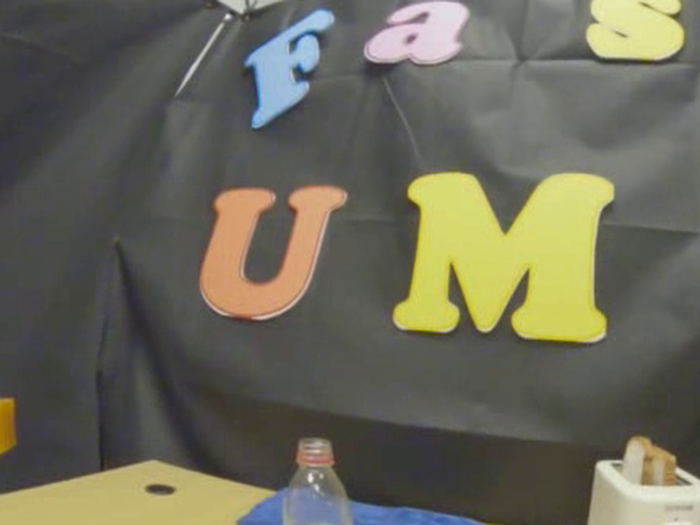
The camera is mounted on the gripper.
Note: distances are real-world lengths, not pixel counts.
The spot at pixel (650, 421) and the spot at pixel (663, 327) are 16 centimeters apart.
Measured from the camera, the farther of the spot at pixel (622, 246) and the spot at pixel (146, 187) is the spot at pixel (146, 187).
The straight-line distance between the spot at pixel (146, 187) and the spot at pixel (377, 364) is 96 centimeters.
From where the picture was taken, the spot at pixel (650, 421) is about 64 centimeters away.
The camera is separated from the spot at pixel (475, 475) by 76 centimeters.
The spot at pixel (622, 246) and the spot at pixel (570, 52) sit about 48 centimeters from each other.
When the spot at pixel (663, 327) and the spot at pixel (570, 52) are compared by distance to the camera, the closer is the spot at pixel (663, 327).
